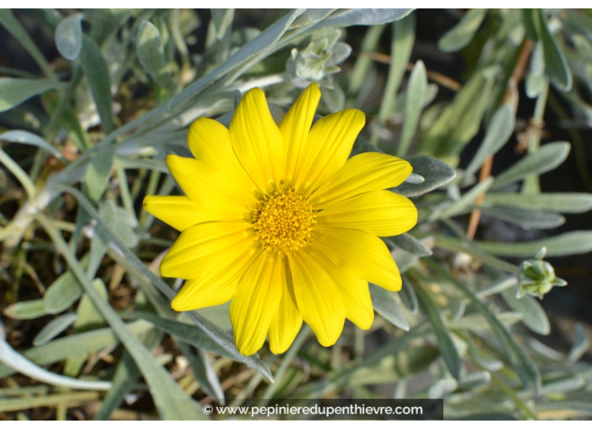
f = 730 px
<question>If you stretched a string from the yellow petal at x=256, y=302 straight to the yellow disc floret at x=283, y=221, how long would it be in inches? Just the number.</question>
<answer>1.1</answer>
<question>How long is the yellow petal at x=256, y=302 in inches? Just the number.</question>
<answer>1.1</answer>
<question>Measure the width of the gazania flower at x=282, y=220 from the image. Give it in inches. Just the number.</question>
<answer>2.8</answer>
